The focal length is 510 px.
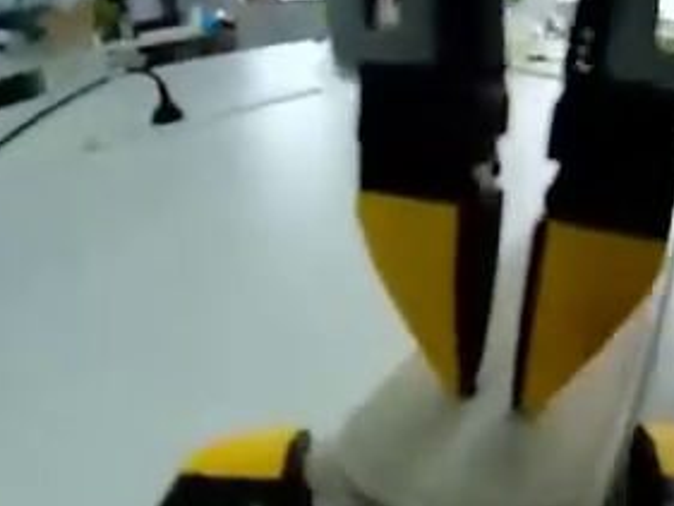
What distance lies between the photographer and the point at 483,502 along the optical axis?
8.7 centimetres

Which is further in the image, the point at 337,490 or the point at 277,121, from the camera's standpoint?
the point at 277,121

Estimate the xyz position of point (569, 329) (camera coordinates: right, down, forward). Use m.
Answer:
(0.040, 0.014, 0.080)

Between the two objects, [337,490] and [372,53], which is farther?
[337,490]

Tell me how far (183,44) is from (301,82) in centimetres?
293.3

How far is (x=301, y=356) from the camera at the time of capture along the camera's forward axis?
0.536 feet

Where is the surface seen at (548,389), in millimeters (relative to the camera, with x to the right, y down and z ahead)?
(40, 27, 89)

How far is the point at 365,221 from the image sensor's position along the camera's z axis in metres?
0.098

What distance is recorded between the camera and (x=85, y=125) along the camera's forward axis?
53.5 centimetres

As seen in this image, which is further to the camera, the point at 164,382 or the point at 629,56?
the point at 164,382

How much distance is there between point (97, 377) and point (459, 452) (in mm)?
124

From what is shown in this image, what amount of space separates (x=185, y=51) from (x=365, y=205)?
11.517 ft

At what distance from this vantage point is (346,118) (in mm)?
455

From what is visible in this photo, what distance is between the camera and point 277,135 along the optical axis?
414 mm

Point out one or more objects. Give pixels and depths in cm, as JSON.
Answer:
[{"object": "broad white table", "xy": [53, 315], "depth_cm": 19.1}]

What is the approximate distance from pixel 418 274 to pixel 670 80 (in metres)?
0.058

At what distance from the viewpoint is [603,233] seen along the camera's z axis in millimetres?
72

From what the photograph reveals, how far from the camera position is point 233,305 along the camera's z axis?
0.632ft
